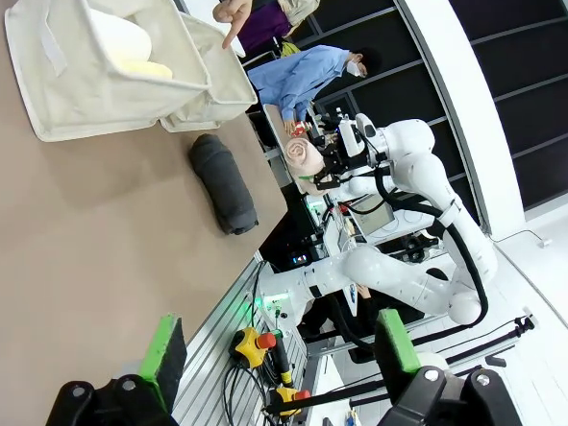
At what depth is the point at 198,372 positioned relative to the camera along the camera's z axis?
659 millimetres

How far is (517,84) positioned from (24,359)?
4661 millimetres

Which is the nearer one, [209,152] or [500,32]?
[209,152]

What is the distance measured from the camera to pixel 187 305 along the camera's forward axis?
0.50m

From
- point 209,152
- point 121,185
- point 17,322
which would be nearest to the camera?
point 17,322

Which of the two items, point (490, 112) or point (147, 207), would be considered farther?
point (490, 112)

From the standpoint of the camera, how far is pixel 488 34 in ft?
10.68

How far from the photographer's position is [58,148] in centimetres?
36.1

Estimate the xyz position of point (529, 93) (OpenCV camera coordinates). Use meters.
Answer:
(2.986, -1.480, 3.325)

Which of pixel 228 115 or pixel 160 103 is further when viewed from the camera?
pixel 228 115

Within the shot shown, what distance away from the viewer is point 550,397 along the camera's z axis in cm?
150.2

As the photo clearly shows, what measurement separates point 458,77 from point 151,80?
4.06 m

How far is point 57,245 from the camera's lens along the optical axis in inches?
12.53

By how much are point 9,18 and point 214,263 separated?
53.0 cm

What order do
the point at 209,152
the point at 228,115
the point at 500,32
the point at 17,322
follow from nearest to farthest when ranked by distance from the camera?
the point at 17,322 → the point at 209,152 → the point at 228,115 → the point at 500,32

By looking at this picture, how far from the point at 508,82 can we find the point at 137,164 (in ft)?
14.25

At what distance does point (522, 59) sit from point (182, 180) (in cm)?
442.4

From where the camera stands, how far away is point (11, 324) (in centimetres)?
23.2

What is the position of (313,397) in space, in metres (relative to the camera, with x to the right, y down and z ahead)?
(0.071, 0.424, 0.723)

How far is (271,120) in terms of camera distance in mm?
2023

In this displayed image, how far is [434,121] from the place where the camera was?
12.615 feet

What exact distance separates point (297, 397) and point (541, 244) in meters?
3.55

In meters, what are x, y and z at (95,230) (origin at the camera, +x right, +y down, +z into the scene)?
(-0.228, 0.020, 0.380)
